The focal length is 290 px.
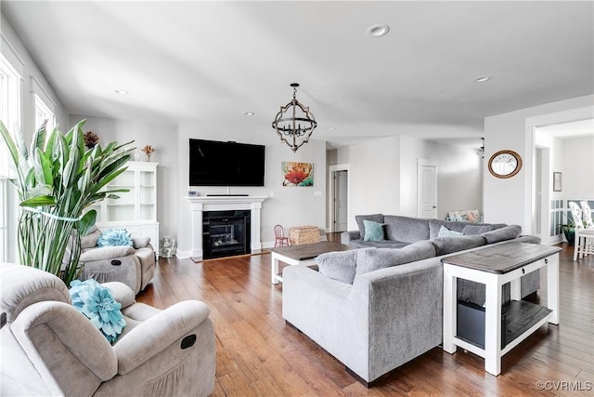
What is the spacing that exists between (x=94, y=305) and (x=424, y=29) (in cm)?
298

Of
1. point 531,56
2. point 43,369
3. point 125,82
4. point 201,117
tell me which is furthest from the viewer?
point 201,117

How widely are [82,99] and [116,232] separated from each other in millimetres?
1964

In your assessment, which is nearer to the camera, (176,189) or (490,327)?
(490,327)

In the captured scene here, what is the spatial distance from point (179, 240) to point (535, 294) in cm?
537

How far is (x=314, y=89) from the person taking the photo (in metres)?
3.69

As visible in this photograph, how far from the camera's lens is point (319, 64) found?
9.66ft

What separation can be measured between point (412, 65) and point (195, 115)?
3486 millimetres

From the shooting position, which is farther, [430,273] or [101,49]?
[101,49]

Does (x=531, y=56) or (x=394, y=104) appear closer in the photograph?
(x=531, y=56)

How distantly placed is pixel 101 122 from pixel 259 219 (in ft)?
10.9

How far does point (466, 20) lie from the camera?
2207 mm

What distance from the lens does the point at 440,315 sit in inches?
86.7

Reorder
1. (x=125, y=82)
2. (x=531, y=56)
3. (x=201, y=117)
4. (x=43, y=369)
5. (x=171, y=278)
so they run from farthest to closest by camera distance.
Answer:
(x=201, y=117), (x=171, y=278), (x=125, y=82), (x=531, y=56), (x=43, y=369)

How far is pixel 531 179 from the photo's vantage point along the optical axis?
4.49 metres

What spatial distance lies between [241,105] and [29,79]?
237 centimetres

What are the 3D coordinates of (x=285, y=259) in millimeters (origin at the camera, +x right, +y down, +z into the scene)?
(-141, 742, 3498)

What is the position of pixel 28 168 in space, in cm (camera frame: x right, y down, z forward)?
(-159, -18, 171)

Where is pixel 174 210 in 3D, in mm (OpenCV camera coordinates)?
(-2421, 238, 5684)

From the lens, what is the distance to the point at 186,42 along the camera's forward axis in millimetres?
2498

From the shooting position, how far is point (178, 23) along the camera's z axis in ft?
7.32

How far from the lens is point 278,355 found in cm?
220

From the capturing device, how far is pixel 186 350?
153 centimetres
